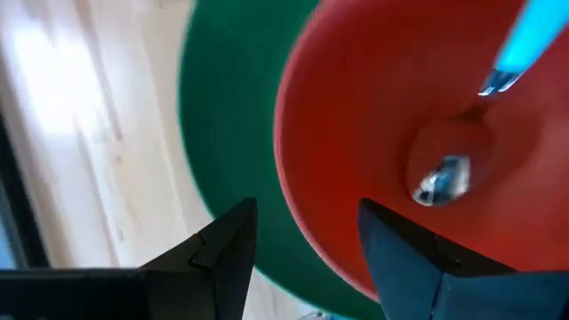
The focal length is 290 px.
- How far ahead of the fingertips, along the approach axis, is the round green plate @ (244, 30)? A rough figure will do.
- approx. 11 cm
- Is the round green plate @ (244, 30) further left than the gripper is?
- yes
